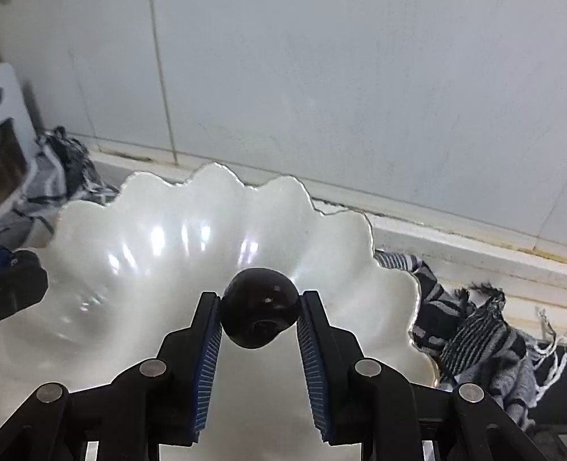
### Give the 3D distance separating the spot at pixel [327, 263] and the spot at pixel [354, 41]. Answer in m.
0.159 meters

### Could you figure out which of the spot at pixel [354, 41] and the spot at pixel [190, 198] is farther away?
the spot at pixel [190, 198]

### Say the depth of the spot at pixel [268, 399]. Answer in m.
0.215 meters

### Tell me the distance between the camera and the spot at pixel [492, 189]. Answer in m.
0.240 meters

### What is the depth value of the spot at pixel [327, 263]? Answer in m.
0.263 meters

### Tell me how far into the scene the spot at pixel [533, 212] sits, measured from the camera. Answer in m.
0.238 meters

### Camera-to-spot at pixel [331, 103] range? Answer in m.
0.238 meters

